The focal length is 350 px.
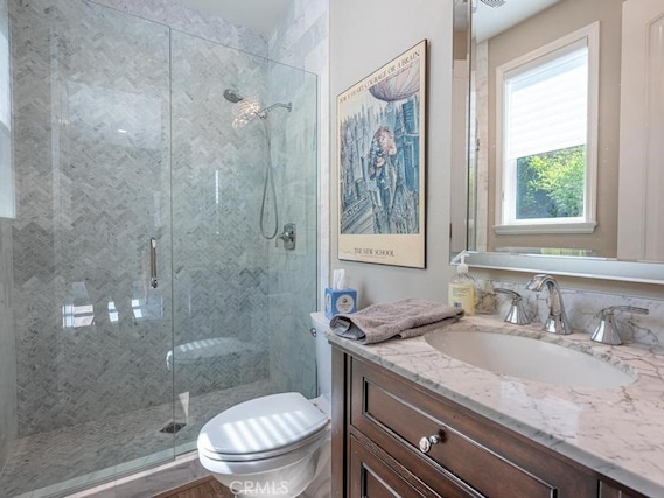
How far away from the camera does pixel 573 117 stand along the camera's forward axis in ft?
2.88

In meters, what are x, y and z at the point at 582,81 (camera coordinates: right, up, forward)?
(0.63, 0.42, 0.86)

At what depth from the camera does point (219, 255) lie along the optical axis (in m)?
2.37

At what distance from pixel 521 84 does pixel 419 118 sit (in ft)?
1.12

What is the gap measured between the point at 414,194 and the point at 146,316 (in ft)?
5.81

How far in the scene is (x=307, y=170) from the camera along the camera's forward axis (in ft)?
6.84

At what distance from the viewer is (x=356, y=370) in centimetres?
84

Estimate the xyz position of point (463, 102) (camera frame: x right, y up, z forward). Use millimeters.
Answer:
(428, 477, 1124)

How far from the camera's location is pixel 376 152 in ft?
4.84

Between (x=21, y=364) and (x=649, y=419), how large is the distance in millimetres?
2512

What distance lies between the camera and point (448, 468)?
588 millimetres

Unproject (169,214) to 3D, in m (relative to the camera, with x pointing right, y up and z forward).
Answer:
(-0.98, 0.21, 2.14)

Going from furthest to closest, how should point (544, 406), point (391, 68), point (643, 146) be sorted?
point (391, 68) > point (643, 146) > point (544, 406)

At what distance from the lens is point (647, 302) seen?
732 millimetres

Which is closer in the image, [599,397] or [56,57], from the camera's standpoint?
[599,397]

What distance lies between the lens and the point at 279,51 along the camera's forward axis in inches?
95.3

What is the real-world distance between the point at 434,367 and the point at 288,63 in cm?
221

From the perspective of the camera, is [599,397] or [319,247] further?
[319,247]

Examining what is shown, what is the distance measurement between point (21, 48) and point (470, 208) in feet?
7.73

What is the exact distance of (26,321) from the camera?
188 centimetres

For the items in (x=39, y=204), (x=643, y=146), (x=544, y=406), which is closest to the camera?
(x=544, y=406)

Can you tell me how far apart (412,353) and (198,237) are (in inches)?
73.7

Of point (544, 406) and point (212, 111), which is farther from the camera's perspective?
point (212, 111)
